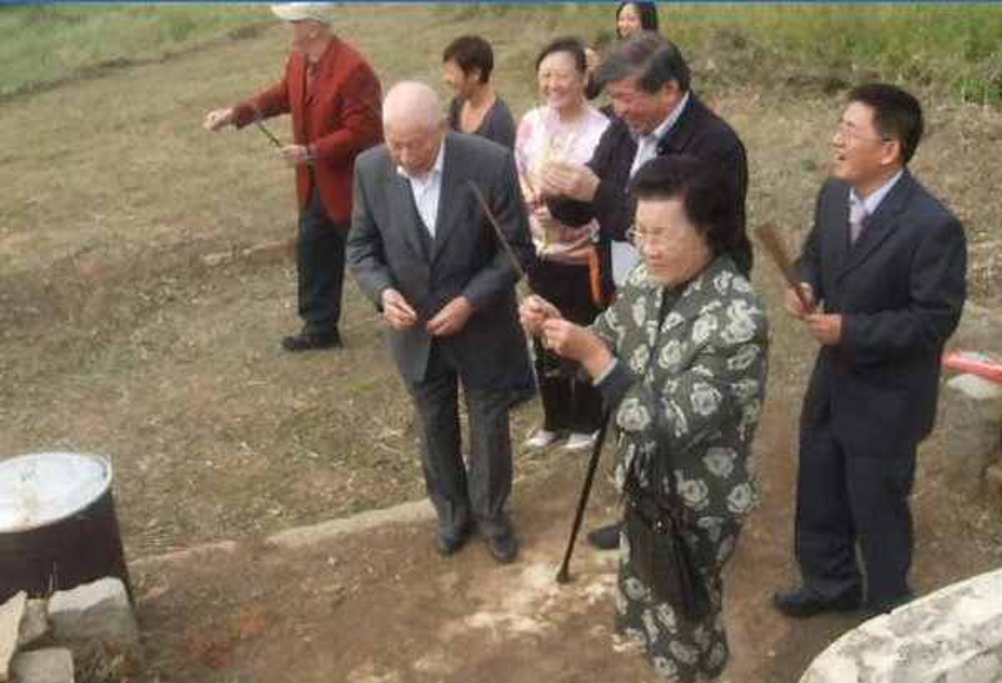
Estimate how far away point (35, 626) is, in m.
3.512
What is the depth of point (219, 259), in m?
8.016
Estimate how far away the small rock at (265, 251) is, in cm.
804.7
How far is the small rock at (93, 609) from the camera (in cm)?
360.9
